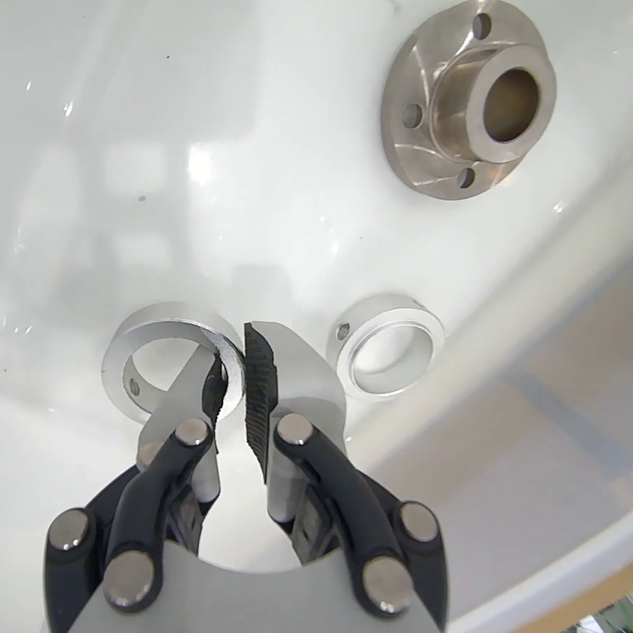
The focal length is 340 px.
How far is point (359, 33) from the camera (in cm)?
9.2
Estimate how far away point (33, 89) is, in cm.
8.8
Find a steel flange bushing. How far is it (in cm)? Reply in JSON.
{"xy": [469, 121], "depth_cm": 9.0}
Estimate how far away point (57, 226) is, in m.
0.109
